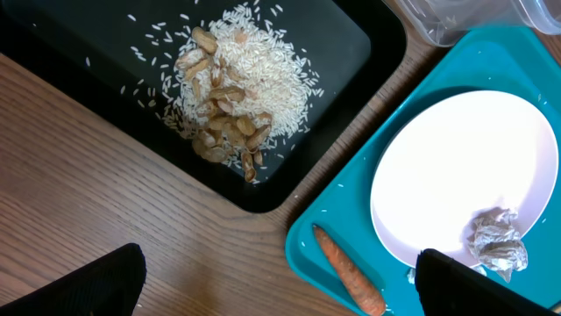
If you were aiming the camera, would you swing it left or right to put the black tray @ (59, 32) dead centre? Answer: Left
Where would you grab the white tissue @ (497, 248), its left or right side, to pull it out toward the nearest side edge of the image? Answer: Right
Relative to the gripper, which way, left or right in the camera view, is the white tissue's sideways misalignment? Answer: Right
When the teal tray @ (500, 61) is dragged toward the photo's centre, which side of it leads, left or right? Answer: Left
